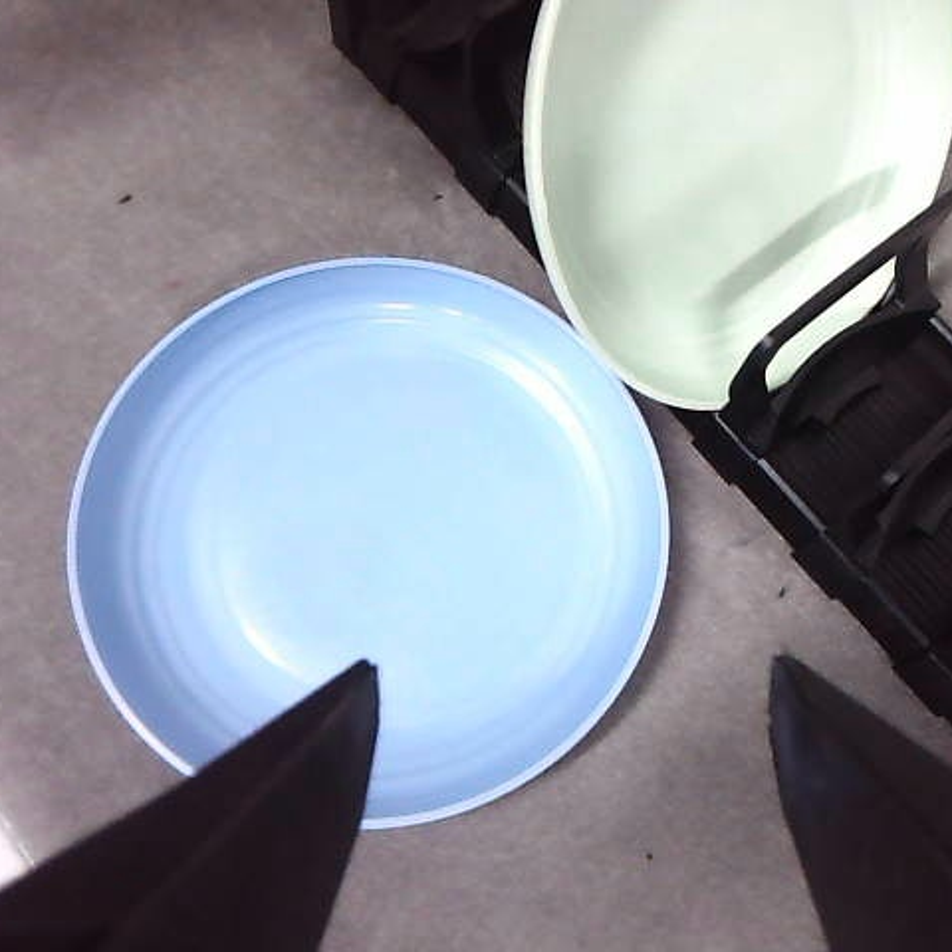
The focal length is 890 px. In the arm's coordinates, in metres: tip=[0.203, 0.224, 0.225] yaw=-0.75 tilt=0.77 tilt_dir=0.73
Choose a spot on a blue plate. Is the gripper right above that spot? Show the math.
Blue plate: at (369, 538)
Where the gripper would land: (520, 776)
Error right in the image: about -0.056 m
Error up in the image: about 0.082 m
Image right, in the arm's axes = (cos(yaw), sin(yaw)) = (cos(-0.75), sin(-0.75)) = (0.732, -0.682)
Image up, in the arm's axes = (-sin(yaw), cos(yaw)) = (0.682, 0.732)
Move = error right * image right + error up * image up = -0.056 * (0.732, -0.682) + 0.082 * (0.682, 0.732) = (0.015, 0.098) m
Target = tip + move = (0.203, 0.224) + (0.015, 0.098) = (0.218, 0.322) m
Length of the move = sqrt(0.015^2 + 0.098^2) = 0.099 m
Lined up (within 0.02 m)? 0.099 >= 0.02, so no
